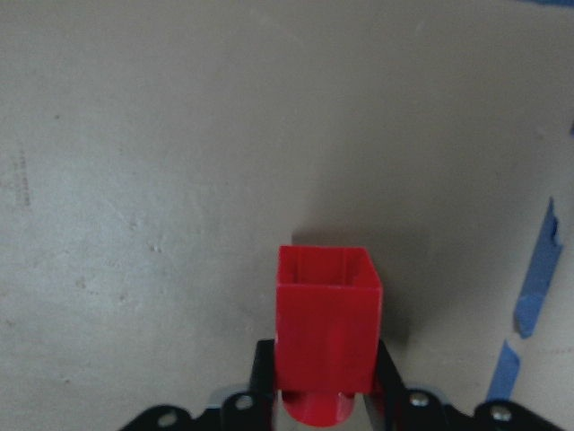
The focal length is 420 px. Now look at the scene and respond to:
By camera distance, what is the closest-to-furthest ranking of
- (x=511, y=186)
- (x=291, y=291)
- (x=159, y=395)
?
(x=291, y=291) < (x=511, y=186) < (x=159, y=395)

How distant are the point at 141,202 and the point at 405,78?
0.10m

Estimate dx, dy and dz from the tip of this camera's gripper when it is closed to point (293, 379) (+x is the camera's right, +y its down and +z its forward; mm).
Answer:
(-10, -6, -29)

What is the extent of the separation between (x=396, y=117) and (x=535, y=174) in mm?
53

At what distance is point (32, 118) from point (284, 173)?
0.293 feet

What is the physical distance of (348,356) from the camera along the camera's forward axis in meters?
0.13

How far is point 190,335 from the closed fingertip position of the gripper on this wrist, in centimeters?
5.3

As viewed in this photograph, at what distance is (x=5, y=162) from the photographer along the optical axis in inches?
5.88

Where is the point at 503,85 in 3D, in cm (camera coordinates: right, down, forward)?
(7.0, -4.3, 13.6)

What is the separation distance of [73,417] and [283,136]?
0.511 ft

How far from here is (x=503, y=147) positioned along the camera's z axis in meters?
0.14

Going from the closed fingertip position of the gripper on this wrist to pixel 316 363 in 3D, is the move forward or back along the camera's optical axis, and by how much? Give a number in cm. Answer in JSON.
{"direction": "back", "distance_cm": 3.0}

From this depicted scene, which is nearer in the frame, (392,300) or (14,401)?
(392,300)

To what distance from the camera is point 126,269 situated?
16.1cm

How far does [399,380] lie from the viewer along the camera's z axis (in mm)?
122

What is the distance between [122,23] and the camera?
134 mm

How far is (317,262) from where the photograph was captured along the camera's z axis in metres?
0.14

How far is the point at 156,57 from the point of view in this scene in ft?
0.45

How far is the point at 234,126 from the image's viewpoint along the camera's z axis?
14.3cm

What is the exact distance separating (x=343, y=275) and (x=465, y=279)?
0.167ft

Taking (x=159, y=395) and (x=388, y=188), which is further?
(x=159, y=395)

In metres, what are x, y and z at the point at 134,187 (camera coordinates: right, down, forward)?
(-0.056, -0.010, 0.151)

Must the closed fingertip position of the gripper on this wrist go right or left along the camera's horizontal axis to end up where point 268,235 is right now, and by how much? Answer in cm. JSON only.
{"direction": "left", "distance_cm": 1.9}

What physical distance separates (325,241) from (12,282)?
0.12m

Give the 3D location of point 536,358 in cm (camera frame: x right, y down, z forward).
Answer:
(10.0, 5.8, 16.8)

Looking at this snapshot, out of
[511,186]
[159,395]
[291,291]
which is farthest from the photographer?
[159,395]

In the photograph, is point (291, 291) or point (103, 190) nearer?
point (291, 291)
